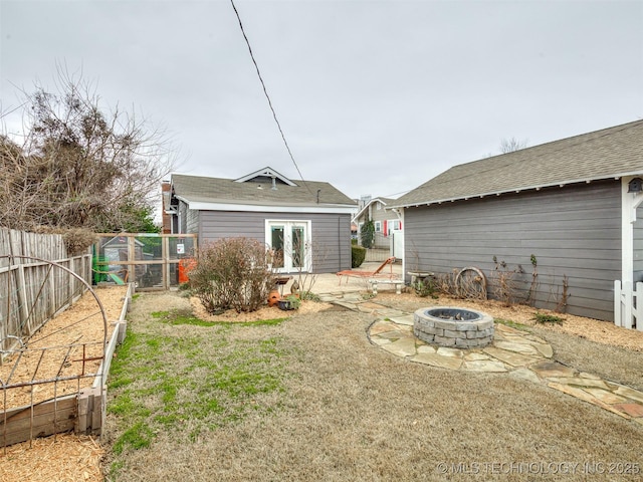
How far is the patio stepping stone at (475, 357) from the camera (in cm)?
376.9
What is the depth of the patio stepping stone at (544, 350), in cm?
401.2
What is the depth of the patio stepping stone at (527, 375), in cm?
327.3
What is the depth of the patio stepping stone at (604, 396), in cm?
281.6
